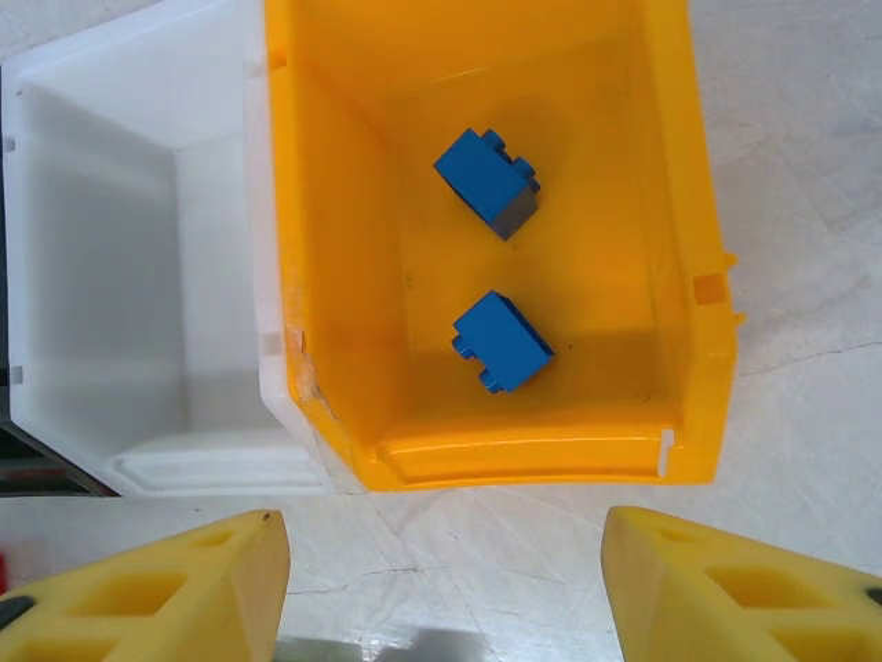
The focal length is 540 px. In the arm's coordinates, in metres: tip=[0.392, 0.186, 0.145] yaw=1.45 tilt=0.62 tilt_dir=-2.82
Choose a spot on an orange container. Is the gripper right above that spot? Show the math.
Orange container: pixel (689, 248)
Where the gripper would land: (523, 463)
Offset right in the image ≈ 0.048 m
Offset up in the image ≈ 0.058 m
Image right, in the arm's axes = (cos(yaw), sin(yaw)) = (cos(1.45), sin(1.45)) = (0.121, 0.993)
Image up, in the arm's axes = (-sin(yaw), cos(yaw)) = (-0.993, 0.121)
Move = offset right × image right + offset up × image up = 0.048 × (0.121, 0.993) + 0.058 × (-0.993, 0.121) = (-0.052, 0.055) m
New position = tip + move = (0.392, 0.186) + (-0.052, 0.055) = (0.340, 0.241) m
Length of the move = √((-0.052)² + 0.055²) = 0.076 m
Lined up (within 0.02 m)? 0.076 ≥ 0.02, so no
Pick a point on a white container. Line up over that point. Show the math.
White container: pixel (124, 276)
Where the gripper would land: (523, 463)
Offset right in the image ≈ -0.169 m
Offset up in the image ≈ 0.075 m
Image right, in the arm's axes = (cos(yaw), sin(yaw)) = (cos(1.45), sin(1.45)) = (0.121, 0.993)
Image up, in the arm's axes = (-sin(yaw), cos(yaw)) = (-0.993, 0.121)
Move = offset right × image right + offset up × image up = -0.169 × (0.121, 0.993) + 0.075 × (-0.993, 0.121) = (-0.095, -0.159) m
New position = tip + move = (0.392, 0.186) + (-0.095, -0.159) = (0.297, 0.027) m
Length of the move = √((-0.095)² + (-0.159)²) = 0.185 m
Already lined up (within 0.02 m)? 0.185 ≥ 0.02, so no
